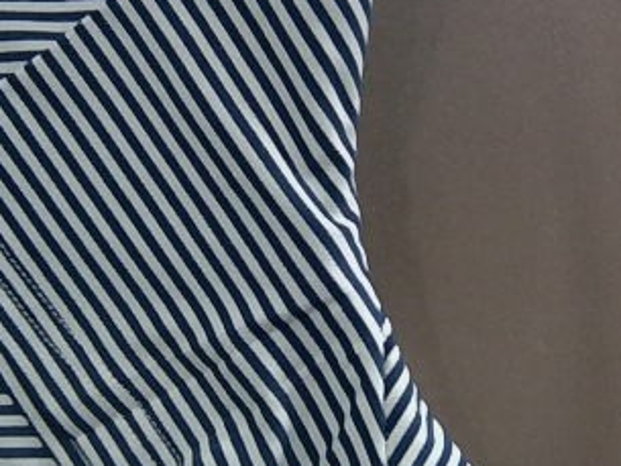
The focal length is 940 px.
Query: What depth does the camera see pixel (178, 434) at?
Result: Approx. 26.6 cm.
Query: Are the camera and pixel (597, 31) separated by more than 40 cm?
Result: Nope.
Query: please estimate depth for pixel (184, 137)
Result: Approx. 27.1 cm.
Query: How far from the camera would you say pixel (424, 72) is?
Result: Approx. 27.6 cm.
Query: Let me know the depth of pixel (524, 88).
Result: Approx. 27.3 cm.
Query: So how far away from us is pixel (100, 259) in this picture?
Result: Approx. 27.2 cm.
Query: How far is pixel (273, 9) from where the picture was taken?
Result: Approx. 26.9 cm.
